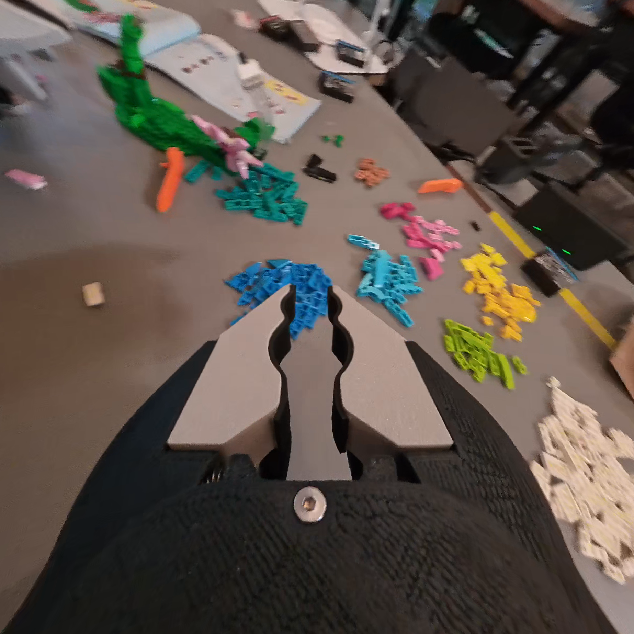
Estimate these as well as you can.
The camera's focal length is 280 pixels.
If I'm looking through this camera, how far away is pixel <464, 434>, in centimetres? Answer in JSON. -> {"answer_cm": 6.7}
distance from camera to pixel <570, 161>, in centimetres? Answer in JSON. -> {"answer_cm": 250.5}
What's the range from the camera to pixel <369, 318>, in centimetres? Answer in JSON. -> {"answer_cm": 10.8}
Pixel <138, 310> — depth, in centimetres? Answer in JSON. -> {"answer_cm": 19.7}
